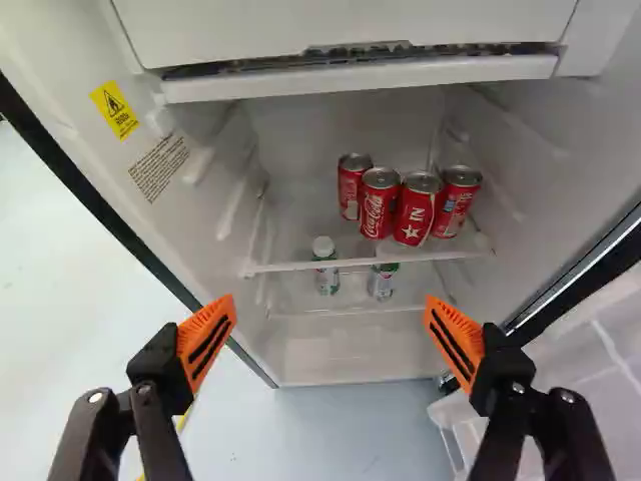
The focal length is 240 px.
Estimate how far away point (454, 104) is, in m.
0.440
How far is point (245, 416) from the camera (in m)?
0.559
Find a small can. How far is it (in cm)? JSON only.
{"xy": [382, 180], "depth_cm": 33.8}
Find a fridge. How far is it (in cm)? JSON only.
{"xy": [196, 120], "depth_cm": 27.1}
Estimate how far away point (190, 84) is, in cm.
19.7
